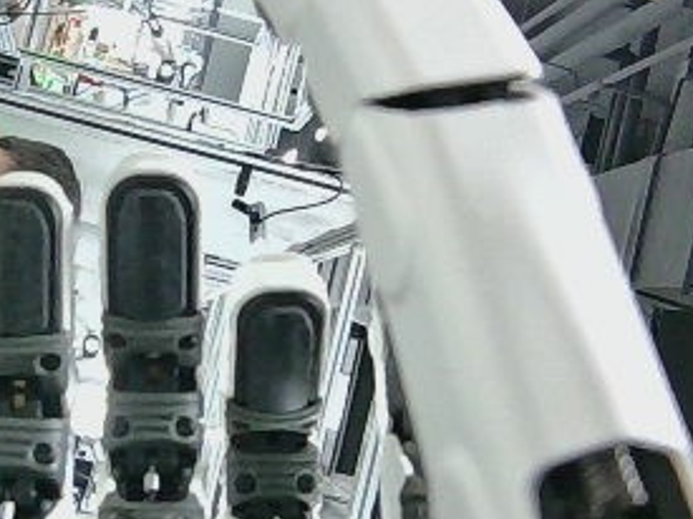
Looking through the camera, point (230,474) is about 8.0 in away.
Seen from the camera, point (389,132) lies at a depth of 3.9 in.
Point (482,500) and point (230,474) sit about 4.9 in from each other.
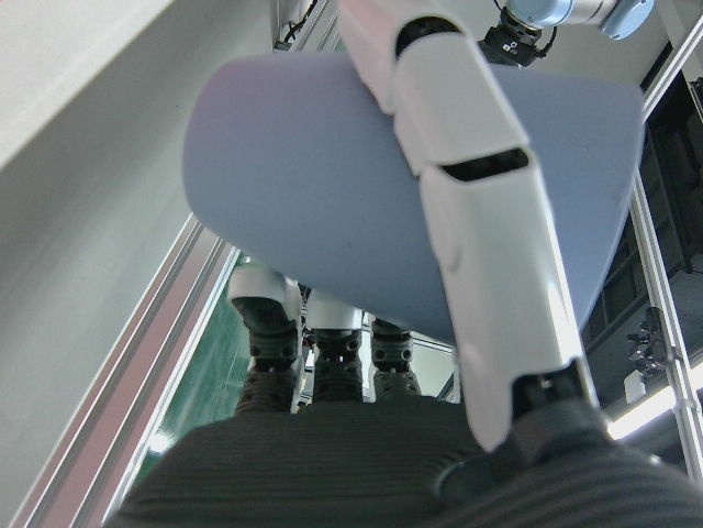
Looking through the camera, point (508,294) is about 2.9 in away.
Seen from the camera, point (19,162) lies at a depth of 16.3 in.
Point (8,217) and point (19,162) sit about 1.8 in from each other.
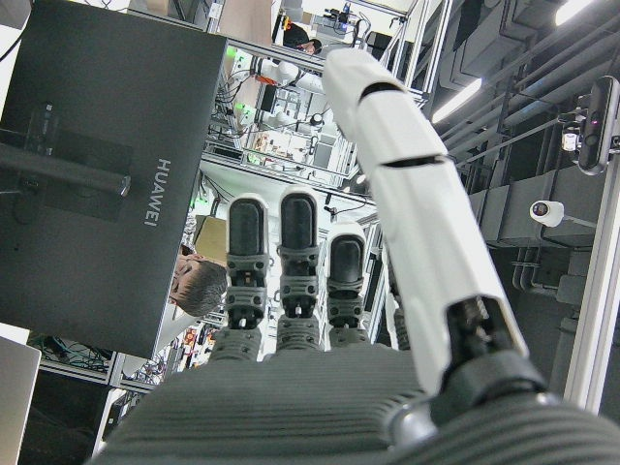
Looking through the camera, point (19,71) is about 27.2 in away.
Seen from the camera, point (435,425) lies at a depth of 3.1 in.
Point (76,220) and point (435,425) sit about 28.8 in from each other.
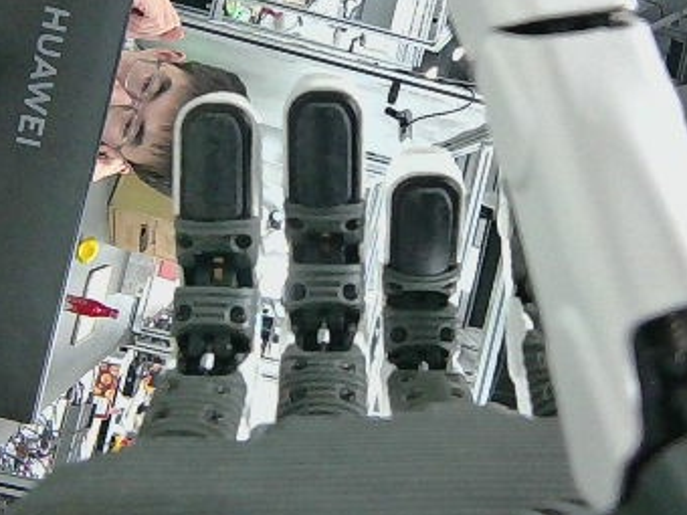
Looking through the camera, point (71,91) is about 27.3 in away.
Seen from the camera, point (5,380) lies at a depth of 27.9 in.
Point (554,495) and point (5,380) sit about 26.5 in from each other.
